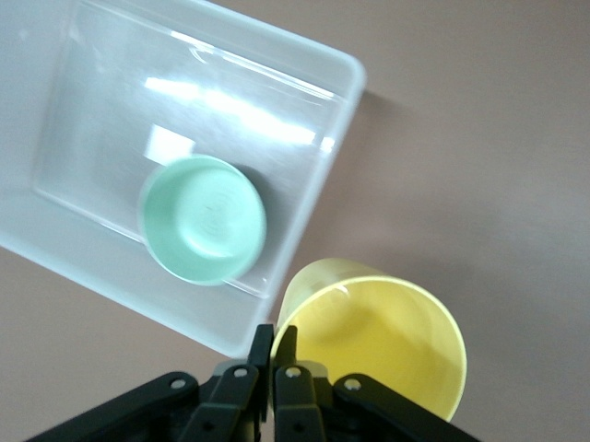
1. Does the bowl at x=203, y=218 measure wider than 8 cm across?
yep
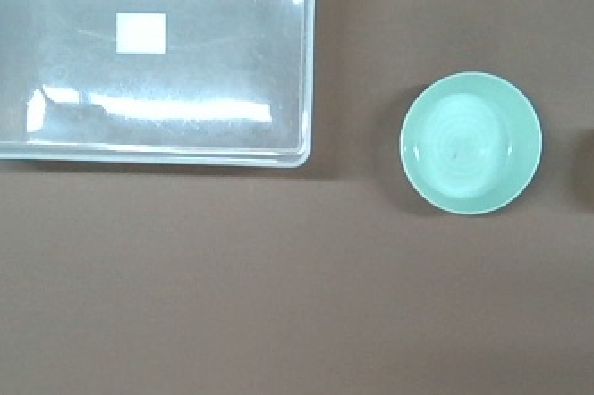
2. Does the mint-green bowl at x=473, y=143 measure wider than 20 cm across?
nope
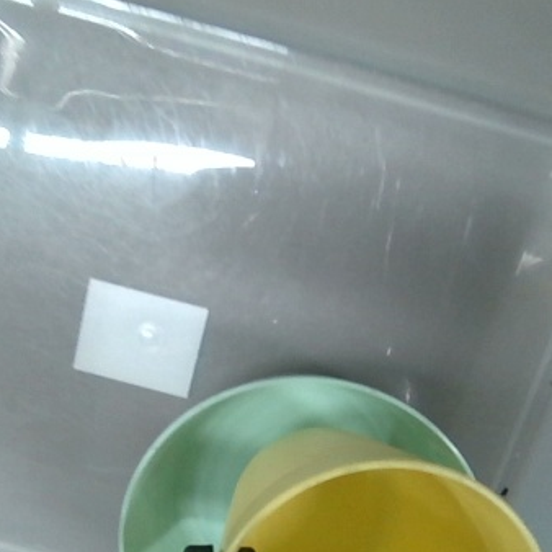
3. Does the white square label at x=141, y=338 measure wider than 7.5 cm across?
nope
